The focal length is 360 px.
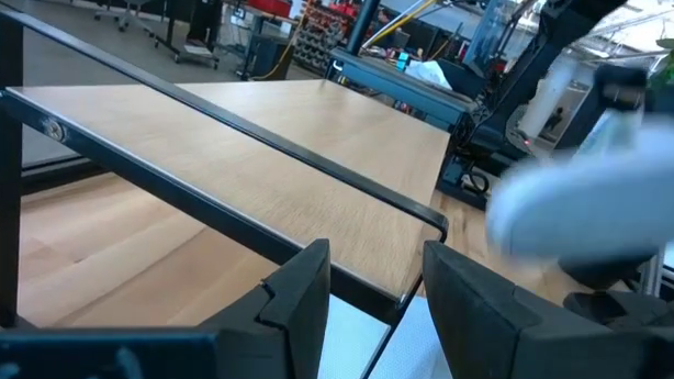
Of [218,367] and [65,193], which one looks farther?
[65,193]

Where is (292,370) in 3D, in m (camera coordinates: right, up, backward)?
(-0.008, -0.032, -0.062)

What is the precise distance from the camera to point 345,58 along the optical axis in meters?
1.105

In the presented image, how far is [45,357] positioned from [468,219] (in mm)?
670

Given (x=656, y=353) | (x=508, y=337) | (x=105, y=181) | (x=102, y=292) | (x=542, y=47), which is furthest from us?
(x=542, y=47)

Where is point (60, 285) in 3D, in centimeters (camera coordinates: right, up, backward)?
(-20.7, -7.2, -26.8)

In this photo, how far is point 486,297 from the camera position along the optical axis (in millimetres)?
67

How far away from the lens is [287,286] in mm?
73

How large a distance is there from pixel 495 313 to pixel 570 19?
635mm

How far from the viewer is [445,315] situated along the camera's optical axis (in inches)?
3.39

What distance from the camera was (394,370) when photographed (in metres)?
0.266

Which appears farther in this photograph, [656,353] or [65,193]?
[65,193]

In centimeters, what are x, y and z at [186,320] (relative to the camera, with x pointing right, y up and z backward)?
(-11.7, -10.1, -27.5)

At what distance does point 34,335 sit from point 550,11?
69.2 cm

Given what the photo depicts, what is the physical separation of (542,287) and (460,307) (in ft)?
1.719

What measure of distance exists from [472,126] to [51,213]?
645 mm

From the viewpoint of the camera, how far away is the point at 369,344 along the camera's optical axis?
0.272 metres

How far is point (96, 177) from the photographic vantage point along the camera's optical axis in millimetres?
393

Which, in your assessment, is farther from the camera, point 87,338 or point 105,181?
point 105,181

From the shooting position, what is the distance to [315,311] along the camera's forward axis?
0.079m

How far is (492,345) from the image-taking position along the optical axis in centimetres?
6.5

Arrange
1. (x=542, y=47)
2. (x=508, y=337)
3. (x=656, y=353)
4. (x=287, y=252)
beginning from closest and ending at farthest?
(x=656, y=353) → (x=508, y=337) → (x=287, y=252) → (x=542, y=47)

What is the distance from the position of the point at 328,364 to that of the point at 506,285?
21.0 cm
